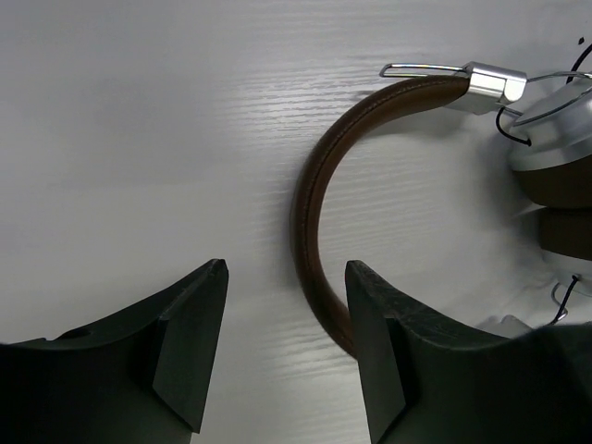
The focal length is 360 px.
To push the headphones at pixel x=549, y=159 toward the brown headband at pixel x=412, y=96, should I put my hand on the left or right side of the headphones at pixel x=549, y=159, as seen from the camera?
right
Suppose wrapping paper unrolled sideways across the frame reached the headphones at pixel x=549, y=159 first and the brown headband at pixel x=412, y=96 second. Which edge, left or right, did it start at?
right
